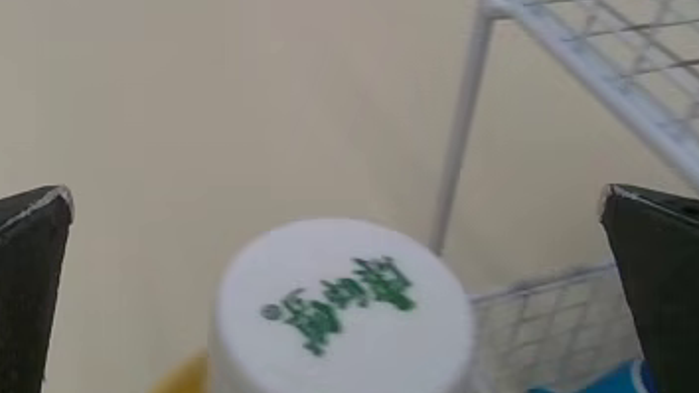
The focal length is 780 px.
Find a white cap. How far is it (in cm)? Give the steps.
Position in the image: (342, 334)
Edge pixels: (210, 346), (466, 384)
Apparent size = sqrt((466 - 210)^2 + (384 - 346)^2) = 259 px
Actual size ≈ 2.7 cm
Distance from the camera = focal length * actual size / apparent size = 780 * 2.7 / 259 = 8.1 cm
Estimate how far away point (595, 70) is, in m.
0.139
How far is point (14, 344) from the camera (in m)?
0.080
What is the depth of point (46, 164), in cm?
33.8
